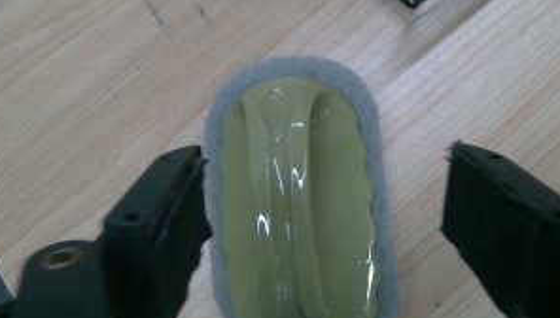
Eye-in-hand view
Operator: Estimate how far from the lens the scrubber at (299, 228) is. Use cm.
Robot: 15.6 centimeters
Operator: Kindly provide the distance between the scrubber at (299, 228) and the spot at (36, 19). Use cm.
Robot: 19.2 centimeters
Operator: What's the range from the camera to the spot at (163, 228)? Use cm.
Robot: 7.5 centimeters
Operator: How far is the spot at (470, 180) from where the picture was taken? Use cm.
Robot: 9.1 centimeters
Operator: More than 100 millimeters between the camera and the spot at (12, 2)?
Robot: yes
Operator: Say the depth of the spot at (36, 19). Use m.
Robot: 0.229 meters
